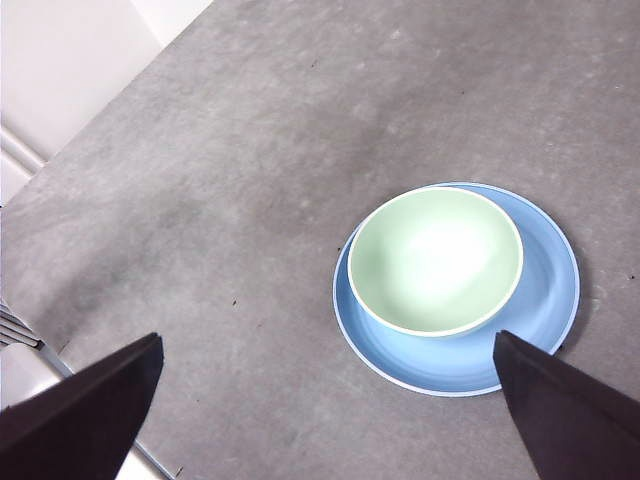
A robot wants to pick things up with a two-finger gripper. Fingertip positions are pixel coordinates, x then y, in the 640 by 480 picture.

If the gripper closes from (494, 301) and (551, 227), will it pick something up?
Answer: No

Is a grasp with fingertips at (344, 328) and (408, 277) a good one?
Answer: Yes

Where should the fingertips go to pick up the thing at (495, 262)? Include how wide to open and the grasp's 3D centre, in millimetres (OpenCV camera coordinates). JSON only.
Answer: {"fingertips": [[346, 292], [434, 272]], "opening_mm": 80, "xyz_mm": [55, 40, 402]}

